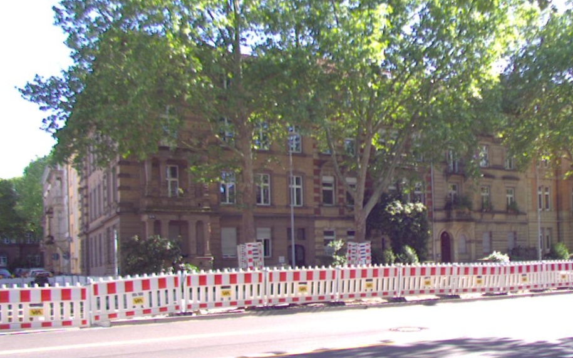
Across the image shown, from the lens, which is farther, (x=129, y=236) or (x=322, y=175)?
(x=322, y=175)

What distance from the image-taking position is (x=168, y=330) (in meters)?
13.8

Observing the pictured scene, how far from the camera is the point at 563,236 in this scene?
5617 centimetres

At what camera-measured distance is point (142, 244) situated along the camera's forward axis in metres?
37.8

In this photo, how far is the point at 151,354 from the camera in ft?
32.9

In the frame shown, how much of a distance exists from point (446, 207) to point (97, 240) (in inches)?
1059

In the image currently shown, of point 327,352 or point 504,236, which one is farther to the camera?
point 504,236

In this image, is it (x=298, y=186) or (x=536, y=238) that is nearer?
(x=298, y=186)

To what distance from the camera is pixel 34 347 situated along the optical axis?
37.7ft

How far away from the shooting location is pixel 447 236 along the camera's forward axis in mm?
50484

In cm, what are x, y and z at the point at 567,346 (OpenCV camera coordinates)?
(451, 259, 945)

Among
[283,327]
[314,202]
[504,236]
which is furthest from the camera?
[504,236]

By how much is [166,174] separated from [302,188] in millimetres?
9892

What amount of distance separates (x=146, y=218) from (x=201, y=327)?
76.0 ft

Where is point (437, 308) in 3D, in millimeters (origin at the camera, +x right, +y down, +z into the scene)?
(4482, 3713, 17931)

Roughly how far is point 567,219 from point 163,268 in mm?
39167

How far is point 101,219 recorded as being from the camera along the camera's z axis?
4527 centimetres

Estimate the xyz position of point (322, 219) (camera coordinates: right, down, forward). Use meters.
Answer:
(2.60, 2.84, 44.85)

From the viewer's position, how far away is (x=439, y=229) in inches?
1950

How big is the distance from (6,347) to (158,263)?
23593 mm

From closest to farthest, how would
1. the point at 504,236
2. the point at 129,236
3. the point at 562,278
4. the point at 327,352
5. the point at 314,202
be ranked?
the point at 327,352 < the point at 562,278 < the point at 129,236 < the point at 314,202 < the point at 504,236

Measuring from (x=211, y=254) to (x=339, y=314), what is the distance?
23847mm

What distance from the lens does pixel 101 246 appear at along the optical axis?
4557 centimetres
